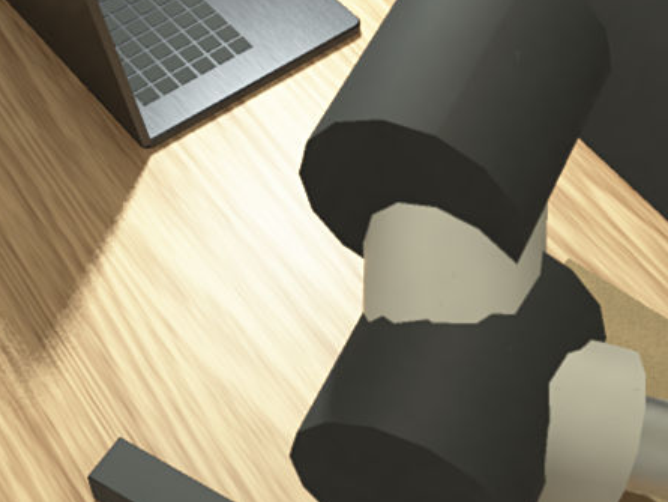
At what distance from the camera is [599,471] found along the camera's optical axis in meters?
0.586

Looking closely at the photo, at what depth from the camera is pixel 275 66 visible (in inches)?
48.49

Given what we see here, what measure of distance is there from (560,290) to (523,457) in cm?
7.3

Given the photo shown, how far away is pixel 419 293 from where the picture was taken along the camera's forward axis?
22.97 inches

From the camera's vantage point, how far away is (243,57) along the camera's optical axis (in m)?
1.240

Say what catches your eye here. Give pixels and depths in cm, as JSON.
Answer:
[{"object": "block", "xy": [164, 501], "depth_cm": 95.8}]

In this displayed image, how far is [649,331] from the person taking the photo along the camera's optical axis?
1.013 metres

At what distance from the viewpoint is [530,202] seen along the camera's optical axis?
572mm

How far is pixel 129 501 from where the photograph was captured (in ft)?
3.149

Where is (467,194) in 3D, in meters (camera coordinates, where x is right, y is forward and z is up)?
(0.052, 0.567, 0.022)

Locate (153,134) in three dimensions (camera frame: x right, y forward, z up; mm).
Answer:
(-148, 1188, 95)

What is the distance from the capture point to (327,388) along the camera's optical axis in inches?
23.14

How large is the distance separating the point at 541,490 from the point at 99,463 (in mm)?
461
